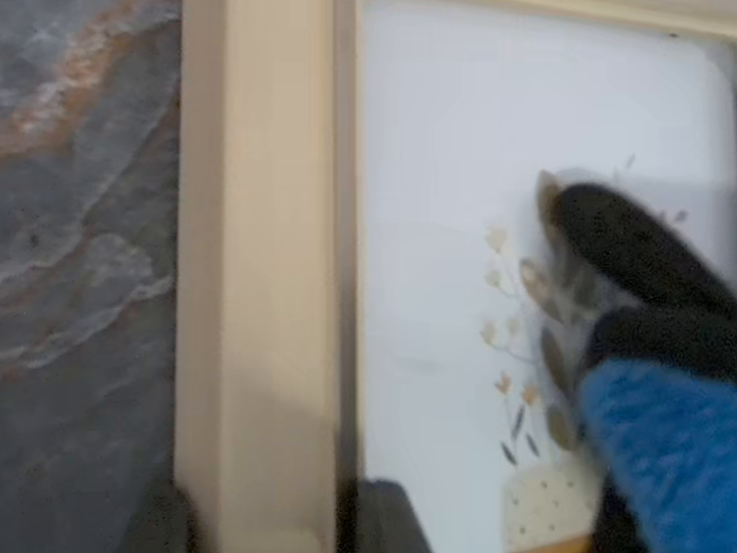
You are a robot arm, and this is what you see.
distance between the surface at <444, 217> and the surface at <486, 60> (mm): 29
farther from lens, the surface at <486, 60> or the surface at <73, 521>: surface at <486, 60>
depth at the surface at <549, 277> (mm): 136
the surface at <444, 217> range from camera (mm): 123
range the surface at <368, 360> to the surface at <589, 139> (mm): 63
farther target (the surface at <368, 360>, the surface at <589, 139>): surface at <589, 139>
